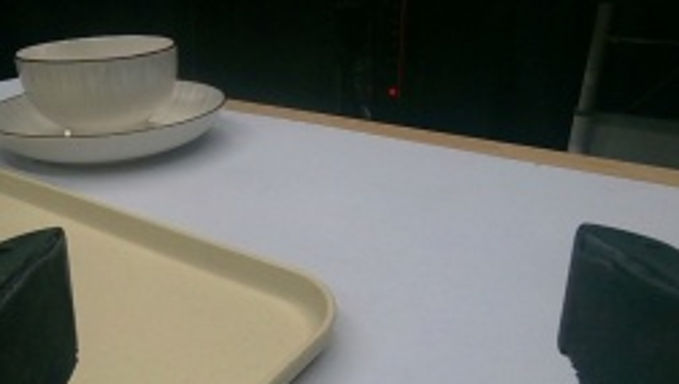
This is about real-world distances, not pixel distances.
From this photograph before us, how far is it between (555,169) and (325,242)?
18.7 centimetres

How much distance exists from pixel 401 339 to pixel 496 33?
170.0cm

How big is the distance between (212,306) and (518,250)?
5.99 inches

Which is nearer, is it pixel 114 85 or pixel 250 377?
pixel 250 377

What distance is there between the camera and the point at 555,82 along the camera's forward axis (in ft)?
6.01

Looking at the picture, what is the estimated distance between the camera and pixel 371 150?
0.43m

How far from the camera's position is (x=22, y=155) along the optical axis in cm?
37.0

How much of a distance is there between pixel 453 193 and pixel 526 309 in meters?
0.12

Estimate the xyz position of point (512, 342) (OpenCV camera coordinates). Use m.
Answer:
(0.064, 0.057, 0.227)

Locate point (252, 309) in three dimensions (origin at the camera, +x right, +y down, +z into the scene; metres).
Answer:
(-0.035, 0.048, 0.234)

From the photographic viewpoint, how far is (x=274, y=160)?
0.41 m

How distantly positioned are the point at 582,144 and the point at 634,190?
1409mm

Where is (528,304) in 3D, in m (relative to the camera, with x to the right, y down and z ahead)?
(0.077, 0.047, 0.252)

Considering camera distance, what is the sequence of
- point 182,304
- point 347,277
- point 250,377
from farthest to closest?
1. point 347,277
2. point 182,304
3. point 250,377

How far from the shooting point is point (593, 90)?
5.217 feet

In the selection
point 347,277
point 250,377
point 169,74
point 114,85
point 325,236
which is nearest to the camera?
point 250,377

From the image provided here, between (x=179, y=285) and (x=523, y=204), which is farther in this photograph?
(x=523, y=204)

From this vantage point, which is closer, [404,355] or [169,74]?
[404,355]

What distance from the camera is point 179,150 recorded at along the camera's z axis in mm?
422

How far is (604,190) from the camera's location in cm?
37.2

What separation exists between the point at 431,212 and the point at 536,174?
0.10 m

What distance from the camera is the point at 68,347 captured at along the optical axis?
8.4 cm

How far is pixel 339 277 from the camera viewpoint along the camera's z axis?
26.7 cm
